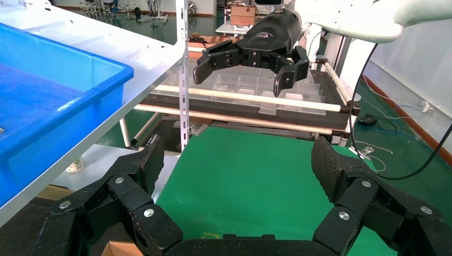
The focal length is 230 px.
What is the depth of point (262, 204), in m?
0.58
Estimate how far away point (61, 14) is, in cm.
62.5
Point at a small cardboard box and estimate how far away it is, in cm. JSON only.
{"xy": [242, 13], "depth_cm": 324.6}
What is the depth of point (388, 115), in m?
2.55
